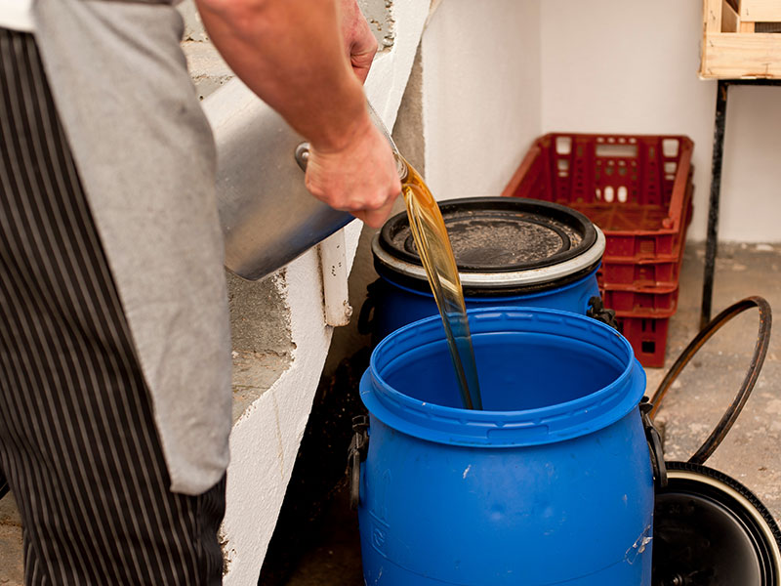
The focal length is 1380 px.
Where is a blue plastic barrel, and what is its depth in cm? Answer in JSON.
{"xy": [489, 260], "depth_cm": 223.6}
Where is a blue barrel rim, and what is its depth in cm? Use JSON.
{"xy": [503, 422], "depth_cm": 176.6}
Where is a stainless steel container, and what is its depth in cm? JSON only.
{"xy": [265, 185], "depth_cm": 173.6}
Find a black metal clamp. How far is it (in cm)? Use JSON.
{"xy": [653, 444], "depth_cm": 193.0}
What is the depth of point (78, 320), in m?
1.44
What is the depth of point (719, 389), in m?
2.83
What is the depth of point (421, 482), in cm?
182.7
